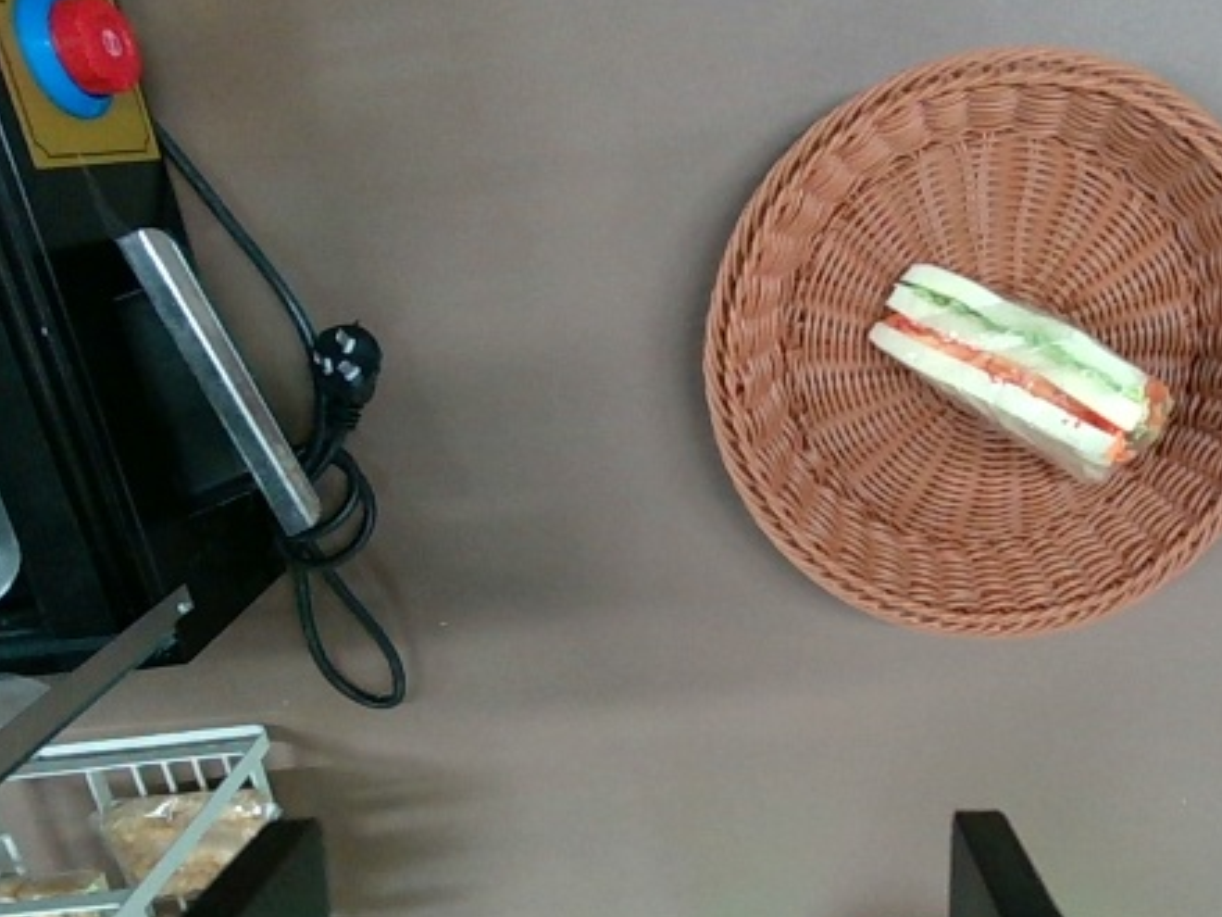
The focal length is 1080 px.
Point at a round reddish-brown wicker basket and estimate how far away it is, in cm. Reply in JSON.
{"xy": [823, 462], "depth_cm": 58.8}
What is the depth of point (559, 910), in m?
0.706
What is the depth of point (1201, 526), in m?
0.558
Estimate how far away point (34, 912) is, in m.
0.519
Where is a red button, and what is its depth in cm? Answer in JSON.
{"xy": [81, 45], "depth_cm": 45.8}
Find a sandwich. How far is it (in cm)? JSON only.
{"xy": [1023, 373], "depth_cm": 49.2}
